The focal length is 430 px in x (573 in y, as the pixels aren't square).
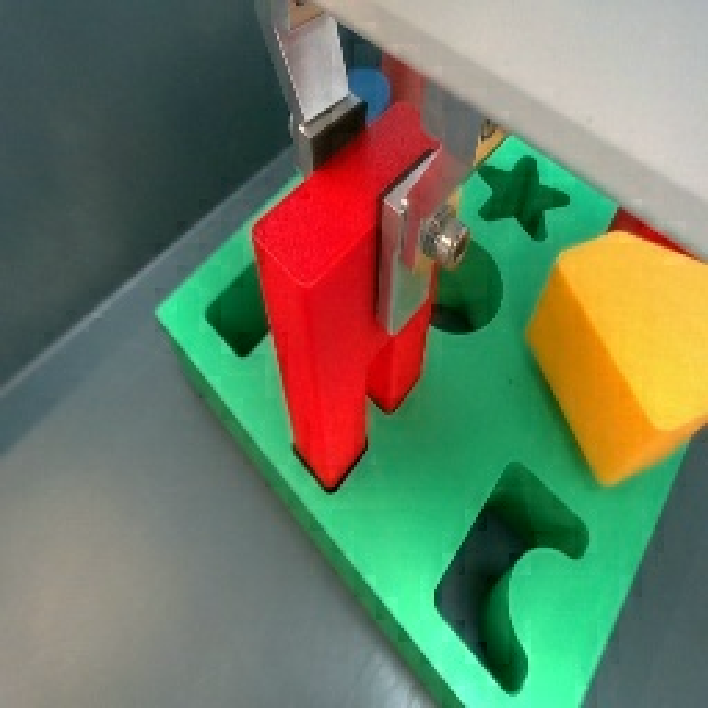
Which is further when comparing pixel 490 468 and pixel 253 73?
pixel 253 73

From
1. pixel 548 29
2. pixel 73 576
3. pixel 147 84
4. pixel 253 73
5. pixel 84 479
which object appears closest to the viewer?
pixel 548 29

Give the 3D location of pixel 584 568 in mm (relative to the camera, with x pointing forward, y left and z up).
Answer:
(170, -95, -64)

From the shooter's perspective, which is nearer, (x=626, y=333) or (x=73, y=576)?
(x=626, y=333)

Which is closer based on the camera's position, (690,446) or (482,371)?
(482,371)

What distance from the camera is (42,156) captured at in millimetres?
244

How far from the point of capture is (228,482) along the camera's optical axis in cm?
23.9

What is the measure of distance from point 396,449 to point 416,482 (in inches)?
0.55

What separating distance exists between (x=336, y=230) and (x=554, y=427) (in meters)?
0.132

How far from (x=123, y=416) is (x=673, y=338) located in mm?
274

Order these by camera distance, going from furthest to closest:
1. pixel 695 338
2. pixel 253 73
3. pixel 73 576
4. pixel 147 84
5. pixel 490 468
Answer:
1. pixel 253 73
2. pixel 147 84
3. pixel 73 576
4. pixel 490 468
5. pixel 695 338

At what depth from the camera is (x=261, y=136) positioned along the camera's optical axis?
0.338 meters

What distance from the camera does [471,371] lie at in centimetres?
20.8

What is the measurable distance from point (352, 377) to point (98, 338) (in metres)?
0.203

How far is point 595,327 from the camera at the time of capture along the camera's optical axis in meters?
0.158

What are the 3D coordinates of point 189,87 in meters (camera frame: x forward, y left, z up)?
(0.288, 0.105, 0.135)

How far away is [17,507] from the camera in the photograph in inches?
9.28

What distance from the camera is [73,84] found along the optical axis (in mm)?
243

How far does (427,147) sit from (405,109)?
0.055 feet

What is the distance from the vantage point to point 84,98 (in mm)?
248

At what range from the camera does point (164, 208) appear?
0.302 metres

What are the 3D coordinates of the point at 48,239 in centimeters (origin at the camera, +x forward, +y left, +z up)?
(25.8, 18.0, 5.2)

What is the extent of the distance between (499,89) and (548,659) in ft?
0.509
